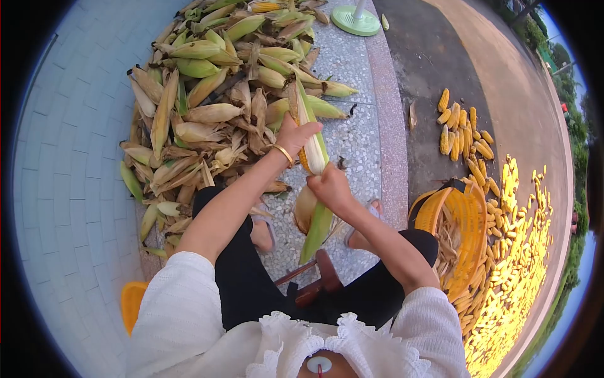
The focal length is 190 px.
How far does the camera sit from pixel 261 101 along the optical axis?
623mm

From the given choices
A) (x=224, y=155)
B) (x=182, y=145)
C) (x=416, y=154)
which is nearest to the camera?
(x=182, y=145)

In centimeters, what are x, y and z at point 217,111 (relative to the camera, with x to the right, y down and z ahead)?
(-28.6, -24.3, 53.9)

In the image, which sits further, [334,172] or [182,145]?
[182,145]

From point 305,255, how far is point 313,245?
32mm

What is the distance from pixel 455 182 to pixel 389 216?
0.36 metres

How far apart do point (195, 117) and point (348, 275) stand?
900 mm

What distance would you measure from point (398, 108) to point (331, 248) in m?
0.77

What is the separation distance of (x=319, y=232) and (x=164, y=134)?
57.4 cm

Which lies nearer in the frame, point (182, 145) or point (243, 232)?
point (243, 232)

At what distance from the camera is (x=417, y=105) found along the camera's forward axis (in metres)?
1.04

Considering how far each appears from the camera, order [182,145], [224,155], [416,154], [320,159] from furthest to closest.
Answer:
[416,154] > [224,155] > [182,145] > [320,159]

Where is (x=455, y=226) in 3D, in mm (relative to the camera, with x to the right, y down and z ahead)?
(913, 236, 916)

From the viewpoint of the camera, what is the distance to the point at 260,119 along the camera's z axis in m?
0.65

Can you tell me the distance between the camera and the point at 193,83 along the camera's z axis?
0.56 meters

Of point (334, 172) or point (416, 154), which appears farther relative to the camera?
point (416, 154)

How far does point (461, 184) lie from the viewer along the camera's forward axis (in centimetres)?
68.7

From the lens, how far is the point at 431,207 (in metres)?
0.76

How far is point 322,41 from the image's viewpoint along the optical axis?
86.0 cm

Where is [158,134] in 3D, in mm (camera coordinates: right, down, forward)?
(-484, -174, 477)

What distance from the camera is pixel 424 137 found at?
994mm

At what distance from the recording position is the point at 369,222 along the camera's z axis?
34.6cm

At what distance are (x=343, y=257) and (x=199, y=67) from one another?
0.94 m
